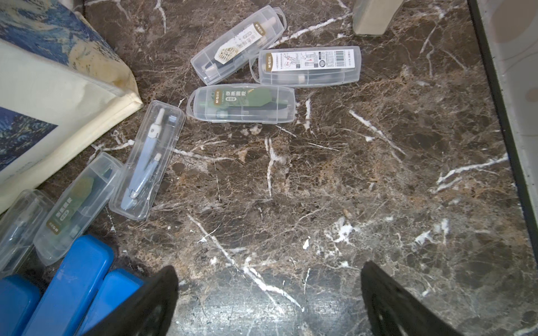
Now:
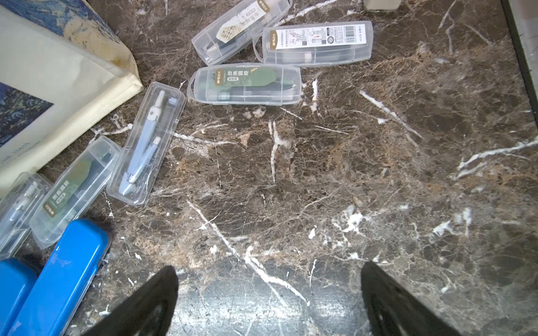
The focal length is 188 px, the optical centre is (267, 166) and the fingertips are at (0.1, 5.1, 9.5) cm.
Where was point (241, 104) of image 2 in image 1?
[239, 122]
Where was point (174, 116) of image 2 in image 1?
[174, 133]
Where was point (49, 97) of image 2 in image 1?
[54, 120]
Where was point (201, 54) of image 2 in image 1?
[199, 73]
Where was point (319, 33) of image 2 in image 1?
[312, 57]
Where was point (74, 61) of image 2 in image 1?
[79, 86]
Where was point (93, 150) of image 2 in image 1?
[94, 166]
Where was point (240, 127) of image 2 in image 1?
[238, 144]
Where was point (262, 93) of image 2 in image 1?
[259, 112]
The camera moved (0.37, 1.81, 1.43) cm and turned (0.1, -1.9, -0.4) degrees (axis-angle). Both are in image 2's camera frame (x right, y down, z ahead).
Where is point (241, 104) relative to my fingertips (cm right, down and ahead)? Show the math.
Match in image 1: (239, 122)
Lens distortion: small
Corrected for the turn = (239, 122) rotated by (-0.1, 1.9, 0.4) degrees = (246, 122)
Disparity in y = 122 - 104 = 18 px
Pixels from centre = 122 - 166 = -44 px
Depth = (focal length · move down - pixels from centre · move ahead) / disparity = (188 · 1.81 - (-44) · 1.43) / 18 = (340.28 - (-62.92)) / 18 = 403.2 / 18 = 22.4 cm
Right of the camera ≈ -3.1 cm
Down from the camera ≈ -7.0 cm
Offset = (right, down, depth) - fingertips = (-3.1, -7.0, 22.4) - (0.1, 5.1, 9.5) = (-3.2, -12.1, 12.9) cm
Between the fingers? no
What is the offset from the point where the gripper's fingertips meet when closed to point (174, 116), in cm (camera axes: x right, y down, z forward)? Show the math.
Match in image 1: (174, 133)
Lens distortion: small
Corrected for the turn = (174, 133) rotated by (-0.1, 1.9, 0.4) degrees = (182, 133)
Disparity in y = 133 - 116 = 17 px
Pixels from centre = 133 - 166 = -33 px
Depth = (focal length · move down - pixels from centre · move ahead) / disparity = (188 · 1.81 - (-33) · 1.43) / 17 = (340.28 - (-47.19)) / 17 = 387.47 / 17 = 22.8 cm
Right of the camera ≈ -11.3 cm
Down from the camera ≈ -5.7 cm
Offset = (right, down, depth) - fingertips = (-11.3, -5.7, 22.8) - (0.1, 5.1, 9.5) = (-11.4, -10.8, 13.3) cm
Between the fingers? no
